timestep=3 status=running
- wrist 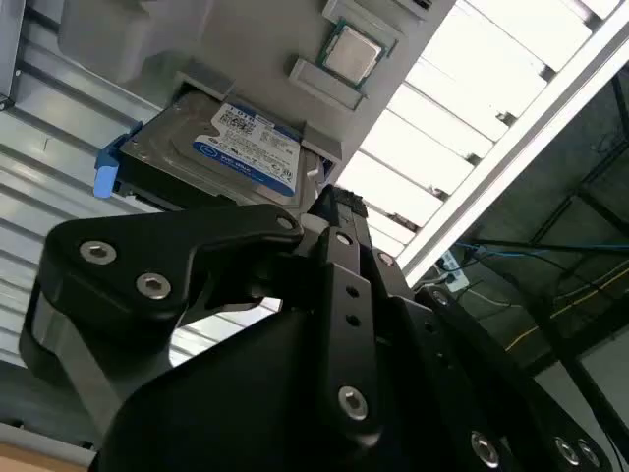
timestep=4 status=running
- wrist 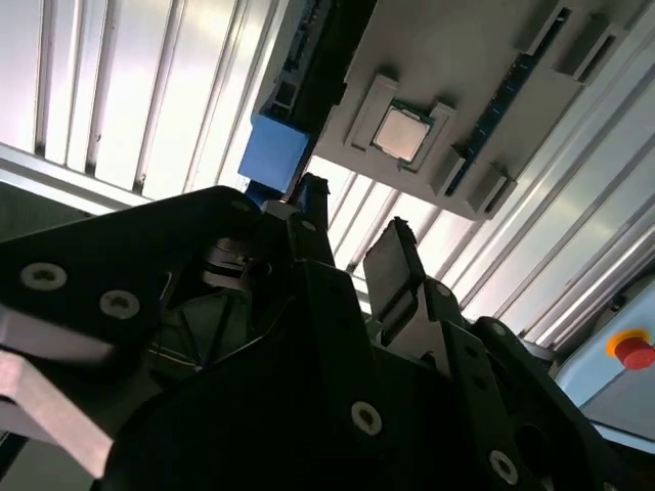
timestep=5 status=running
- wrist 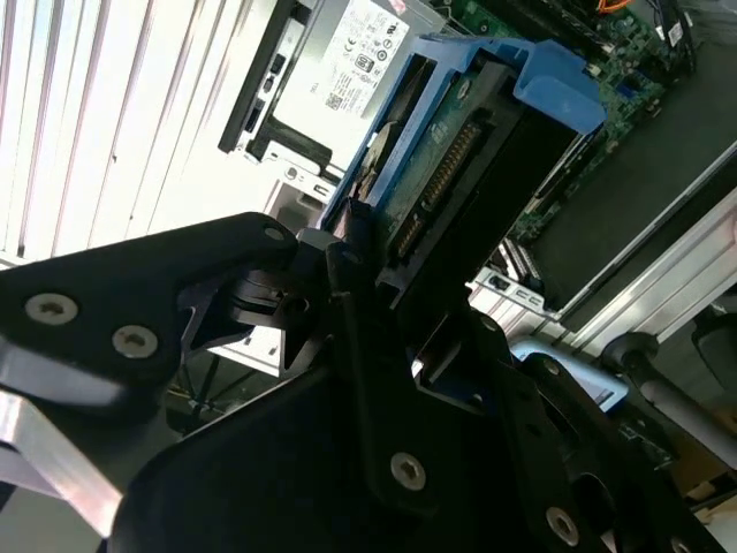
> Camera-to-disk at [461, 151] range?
About 109 millimetres
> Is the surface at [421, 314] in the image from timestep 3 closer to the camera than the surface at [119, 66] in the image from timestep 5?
Yes
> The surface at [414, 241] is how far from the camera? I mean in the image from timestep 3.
About 373 millimetres
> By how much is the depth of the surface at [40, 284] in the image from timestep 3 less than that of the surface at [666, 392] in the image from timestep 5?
539 millimetres
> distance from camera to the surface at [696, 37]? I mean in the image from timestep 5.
About 438 millimetres
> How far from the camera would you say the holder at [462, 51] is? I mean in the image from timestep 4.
About 273 millimetres
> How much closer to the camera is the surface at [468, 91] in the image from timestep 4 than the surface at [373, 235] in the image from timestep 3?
84 millimetres
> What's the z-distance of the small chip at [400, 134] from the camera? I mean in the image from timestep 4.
About 296 millimetres
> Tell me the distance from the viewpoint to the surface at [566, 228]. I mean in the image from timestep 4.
About 355 millimetres
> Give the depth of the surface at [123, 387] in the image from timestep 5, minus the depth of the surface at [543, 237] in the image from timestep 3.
-1262 millimetres
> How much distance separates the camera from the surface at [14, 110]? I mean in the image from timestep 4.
About 310 millimetres
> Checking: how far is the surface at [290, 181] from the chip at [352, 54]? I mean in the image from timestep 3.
About 111 millimetres
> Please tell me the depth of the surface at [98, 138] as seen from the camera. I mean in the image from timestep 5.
About 513 millimetres
